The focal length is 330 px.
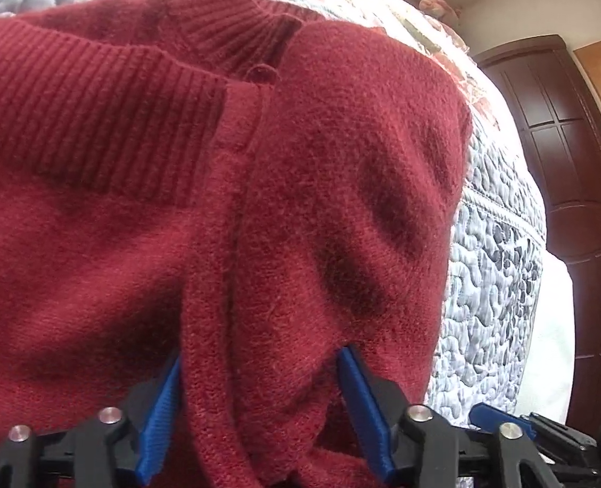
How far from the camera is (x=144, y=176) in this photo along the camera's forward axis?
12.0 centimetres

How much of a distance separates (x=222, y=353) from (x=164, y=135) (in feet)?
0.308

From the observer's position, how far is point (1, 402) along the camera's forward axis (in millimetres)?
69

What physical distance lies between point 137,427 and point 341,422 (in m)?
0.075

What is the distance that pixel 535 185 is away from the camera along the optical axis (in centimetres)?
40.5

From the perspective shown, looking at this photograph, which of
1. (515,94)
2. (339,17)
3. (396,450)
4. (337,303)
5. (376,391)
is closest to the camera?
(396,450)

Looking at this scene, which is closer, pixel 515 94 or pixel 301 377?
pixel 301 377

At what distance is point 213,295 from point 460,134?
13.6 cm

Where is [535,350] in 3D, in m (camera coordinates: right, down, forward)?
(0.425, 0.175, 0.447)

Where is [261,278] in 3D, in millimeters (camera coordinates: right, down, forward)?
(-11, 10, 92)

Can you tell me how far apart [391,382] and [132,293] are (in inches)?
3.76

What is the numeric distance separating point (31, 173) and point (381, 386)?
14.9 cm

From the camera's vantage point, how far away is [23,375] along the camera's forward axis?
0.080m

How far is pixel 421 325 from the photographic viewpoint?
0.440ft

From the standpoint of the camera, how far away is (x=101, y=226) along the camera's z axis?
0.110 meters

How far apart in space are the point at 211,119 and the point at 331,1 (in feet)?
2.587

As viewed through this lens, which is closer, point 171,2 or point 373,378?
point 373,378

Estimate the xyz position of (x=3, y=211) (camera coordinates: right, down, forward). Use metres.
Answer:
(-0.115, -0.016, 0.088)

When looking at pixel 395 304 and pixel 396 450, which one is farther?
pixel 395 304

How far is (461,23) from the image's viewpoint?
1.330 m

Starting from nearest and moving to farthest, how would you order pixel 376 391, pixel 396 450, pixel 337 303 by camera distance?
pixel 396 450
pixel 376 391
pixel 337 303

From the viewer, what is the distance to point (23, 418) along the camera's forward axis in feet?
0.235

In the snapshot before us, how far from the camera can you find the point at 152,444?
63mm
